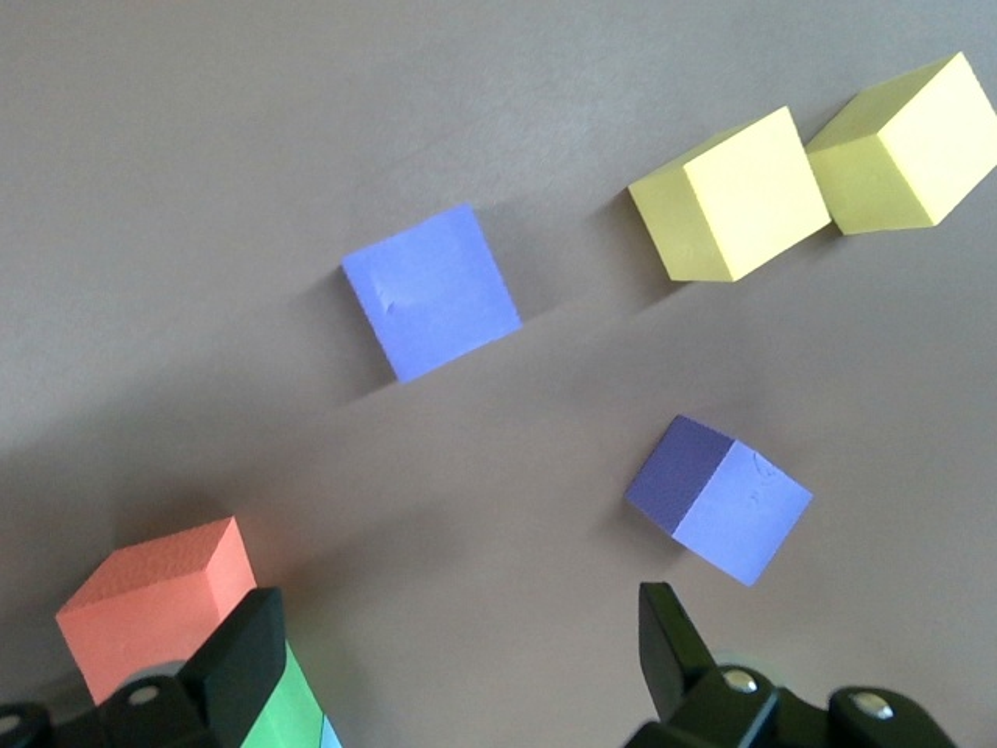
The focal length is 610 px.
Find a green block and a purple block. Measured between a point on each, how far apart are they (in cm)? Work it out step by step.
Green block: pixel (288, 723), depth ≈ 29.1 cm
Purple block: pixel (704, 486), depth ≈ 30.7 cm
Offset across the image ≈ 23.6 cm
Depth offset = 30.7 − 29.1 = 1.6 cm
Distance = √(offset across the image² + depth offset²) = √(23.6² + 1.6²) = 23.7 cm
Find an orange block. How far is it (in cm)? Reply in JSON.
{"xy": [158, 599], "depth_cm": 25.5}
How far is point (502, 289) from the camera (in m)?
0.27
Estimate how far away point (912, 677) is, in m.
0.43
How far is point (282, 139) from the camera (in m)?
0.29
